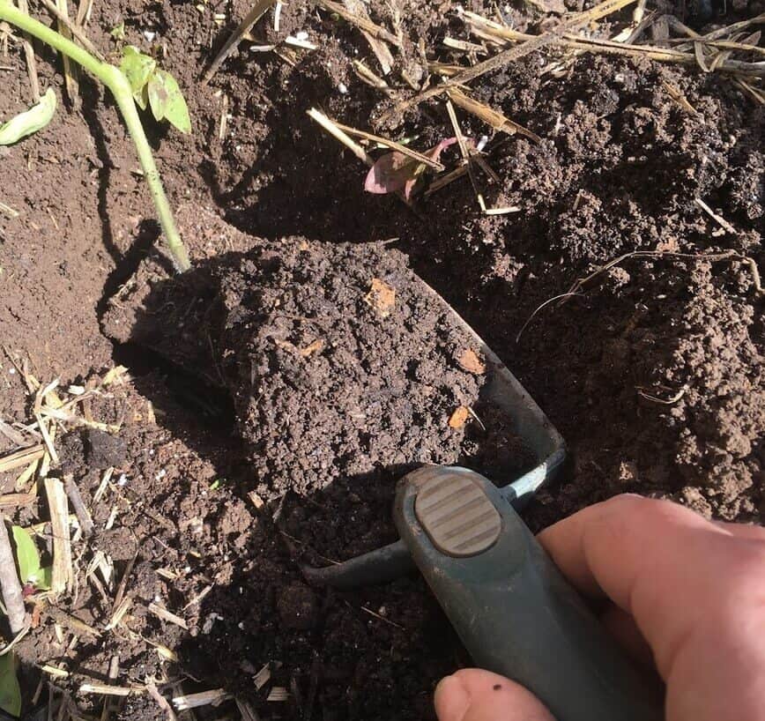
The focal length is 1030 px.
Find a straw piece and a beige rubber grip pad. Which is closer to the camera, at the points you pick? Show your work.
Straw piece: pixel (59, 537), depth ≈ 38.8 cm
Beige rubber grip pad: pixel (456, 514), depth ≈ 32.9 cm
Compare the depths: 32.9 < 38.8
Closer: beige rubber grip pad
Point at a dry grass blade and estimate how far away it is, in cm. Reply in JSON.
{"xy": [392, 146], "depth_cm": 42.7}
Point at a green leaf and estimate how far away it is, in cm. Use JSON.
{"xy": [168, 100], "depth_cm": 42.4}
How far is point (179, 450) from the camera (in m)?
0.407
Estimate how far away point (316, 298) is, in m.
0.396
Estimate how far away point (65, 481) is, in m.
0.396
